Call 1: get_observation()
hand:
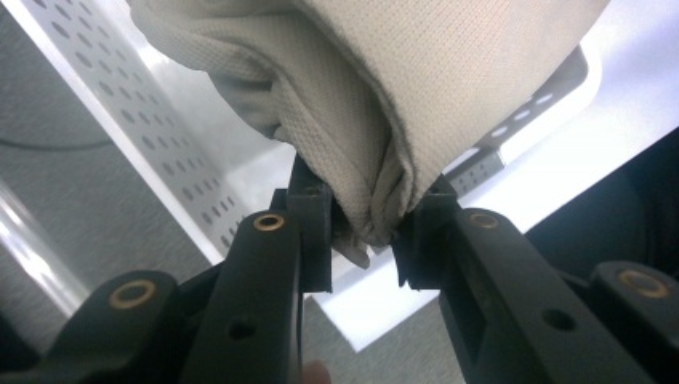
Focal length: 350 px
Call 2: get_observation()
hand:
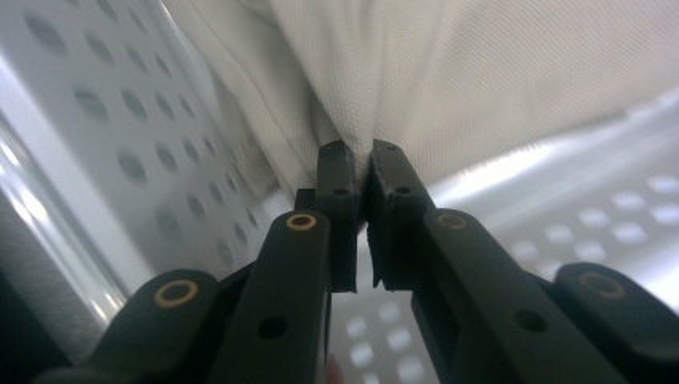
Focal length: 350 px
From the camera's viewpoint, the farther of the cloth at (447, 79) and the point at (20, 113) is the cloth at (447, 79).
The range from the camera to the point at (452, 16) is 110 millimetres.
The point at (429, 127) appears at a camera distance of 123 millimetres.
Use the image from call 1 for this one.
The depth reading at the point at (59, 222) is 821 millimetres.
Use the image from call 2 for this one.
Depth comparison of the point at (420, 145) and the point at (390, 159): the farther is the point at (420, 145).
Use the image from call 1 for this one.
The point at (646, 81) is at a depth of 265 millimetres.
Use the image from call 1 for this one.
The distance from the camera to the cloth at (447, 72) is 77 millimetres.
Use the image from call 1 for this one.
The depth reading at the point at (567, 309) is 54 millimetres.
